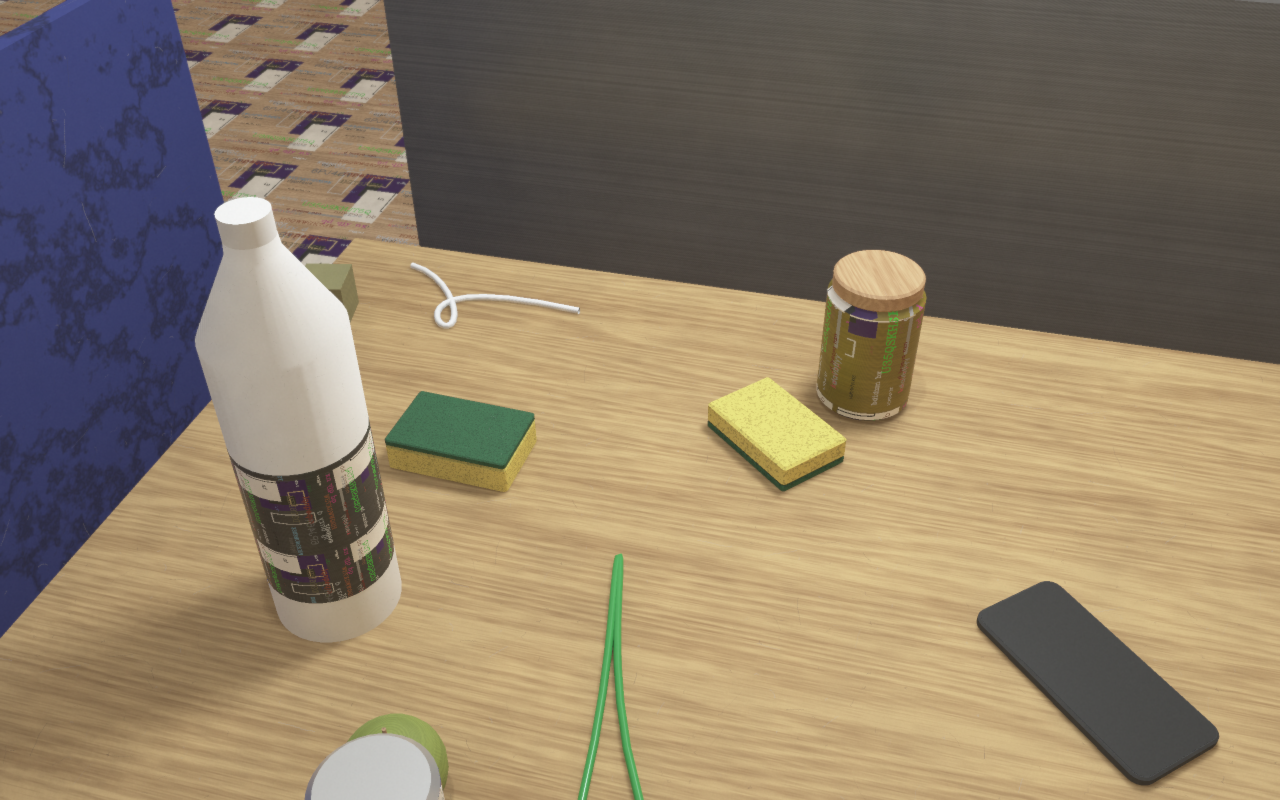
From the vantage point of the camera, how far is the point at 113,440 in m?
1.12

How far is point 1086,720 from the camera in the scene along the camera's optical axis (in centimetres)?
72.4

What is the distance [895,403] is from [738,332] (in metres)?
0.18

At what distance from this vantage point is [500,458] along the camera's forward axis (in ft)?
2.91

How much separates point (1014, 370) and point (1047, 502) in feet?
0.56

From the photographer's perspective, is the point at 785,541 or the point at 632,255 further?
the point at 632,255

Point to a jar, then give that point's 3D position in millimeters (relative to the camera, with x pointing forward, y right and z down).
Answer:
(871, 334), at (907, 183, -52)

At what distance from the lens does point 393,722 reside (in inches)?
26.30

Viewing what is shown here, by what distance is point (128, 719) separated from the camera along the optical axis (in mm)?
739

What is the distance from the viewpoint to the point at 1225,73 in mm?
1043

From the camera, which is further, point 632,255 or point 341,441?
point 632,255

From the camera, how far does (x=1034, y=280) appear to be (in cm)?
121.8

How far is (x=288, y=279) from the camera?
0.64 meters

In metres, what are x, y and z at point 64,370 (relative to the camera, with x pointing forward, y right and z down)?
(1.041, -0.523, -0.027)

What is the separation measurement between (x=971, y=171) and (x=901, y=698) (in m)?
0.62

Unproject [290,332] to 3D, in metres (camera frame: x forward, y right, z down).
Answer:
(0.643, -0.196, -0.038)

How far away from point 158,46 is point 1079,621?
959 millimetres

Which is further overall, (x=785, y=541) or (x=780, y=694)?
(x=785, y=541)
